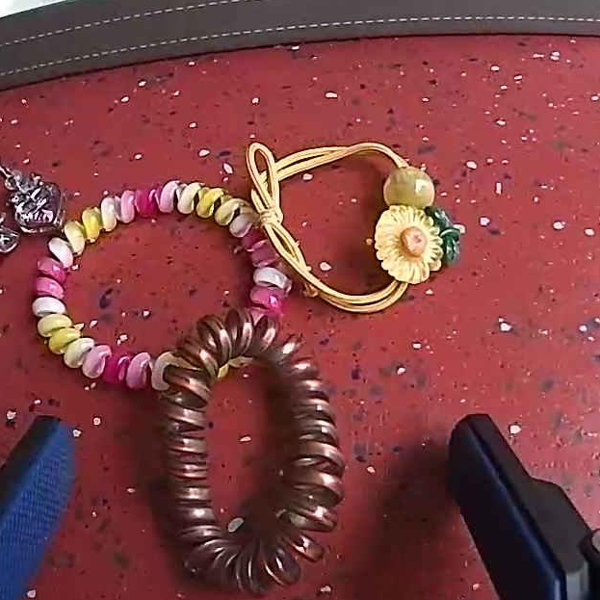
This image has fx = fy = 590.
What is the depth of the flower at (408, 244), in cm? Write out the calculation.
Actual span ≈ 1.9 cm
Edge pixels: (408, 206), (408, 283)
Apparent span = 283 - 206 = 77 px
Depth = focal length × actual span / apparent span = 590 × 1.9 / 77 = 14.6 cm
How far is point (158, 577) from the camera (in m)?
0.118
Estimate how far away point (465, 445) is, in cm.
10.4
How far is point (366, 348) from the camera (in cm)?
13.9
